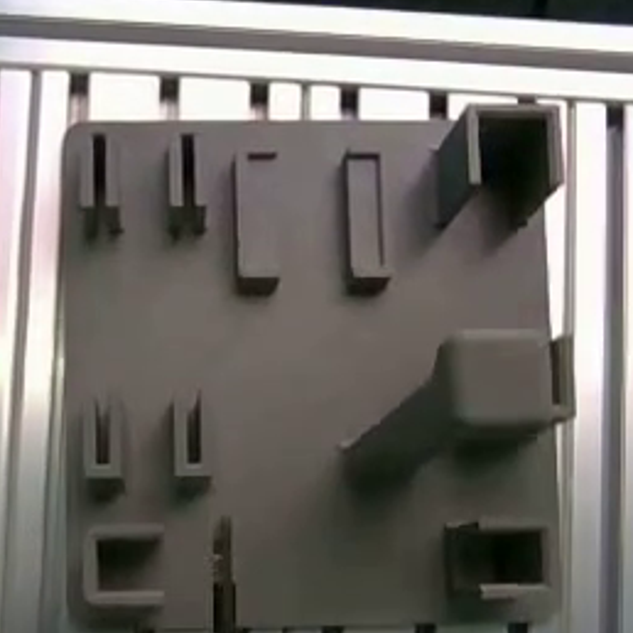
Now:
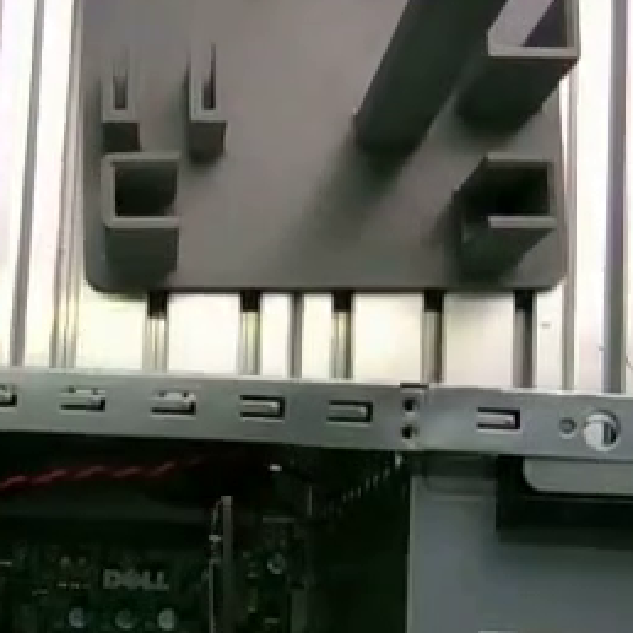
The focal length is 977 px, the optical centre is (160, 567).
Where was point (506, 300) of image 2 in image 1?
[499, 631]
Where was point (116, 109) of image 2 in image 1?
[98, 462]
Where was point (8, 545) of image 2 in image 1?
out of view
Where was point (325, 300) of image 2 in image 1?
out of view
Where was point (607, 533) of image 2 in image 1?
out of view
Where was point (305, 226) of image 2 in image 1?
[294, 562]
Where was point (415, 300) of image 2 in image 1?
out of view
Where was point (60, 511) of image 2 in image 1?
out of view
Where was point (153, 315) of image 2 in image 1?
out of view
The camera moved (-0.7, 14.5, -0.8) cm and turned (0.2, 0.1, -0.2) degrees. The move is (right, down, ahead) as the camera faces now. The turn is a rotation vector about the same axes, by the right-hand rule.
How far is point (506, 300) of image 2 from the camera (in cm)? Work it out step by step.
Same point in image 1: (499, 631)
Lens distortion: small
Corrected for the turn = (499, 631) rotated by (-0.2, -0.1, 0.2) degrees = (497, 636)
Disparity in y = 636 - 300 = 336 px
Pixels from centre = 636 - 567 = 69 px
Depth = (focal length * move down - pixels from centre * move ahead) / disparity = (977 * 14.5 - 69 * (-0.8)) / 336 = (14166.5 - (-55.2)) / 336 = 14221.7 / 336 = 42.3 cm
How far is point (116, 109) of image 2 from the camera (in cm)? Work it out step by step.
Same point in image 1: (98, 462)
Lens distortion: small
Corrected for the turn = (98, 462) rotated by (-0.2, -0.1, 0.2) degrees = (97, 465)
Disparity in y = 465 - 109 = 356 px
Pixels from centre = 465 - 567 = -102 px
Depth = (focal length * move down - pixels from centre * move ahead) / disparity = (977 * 14.5 - (-102) * (-0.8)) / 356 = (14166.5 - 81.6) / 356 = 14084.9 / 356 = 39.6 cm
